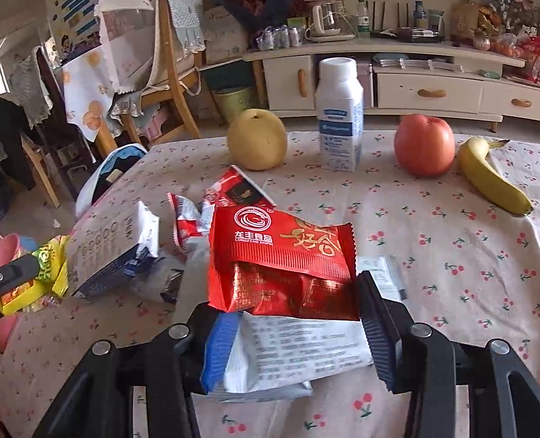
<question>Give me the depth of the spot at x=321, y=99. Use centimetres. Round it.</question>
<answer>That's 28 centimetres.</answer>
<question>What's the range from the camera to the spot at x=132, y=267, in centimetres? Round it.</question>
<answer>It's about 23 centimetres away.</answer>
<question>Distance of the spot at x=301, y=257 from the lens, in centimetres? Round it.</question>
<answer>Roughly 11 centimetres from the viewpoint.</answer>
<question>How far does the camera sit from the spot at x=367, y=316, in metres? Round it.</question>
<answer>Depth: 0.09 metres.</answer>
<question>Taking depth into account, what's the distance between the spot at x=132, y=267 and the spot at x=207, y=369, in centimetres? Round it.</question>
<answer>Straight line: 19 centimetres.</answer>
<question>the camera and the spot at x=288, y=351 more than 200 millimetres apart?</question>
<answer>no</answer>
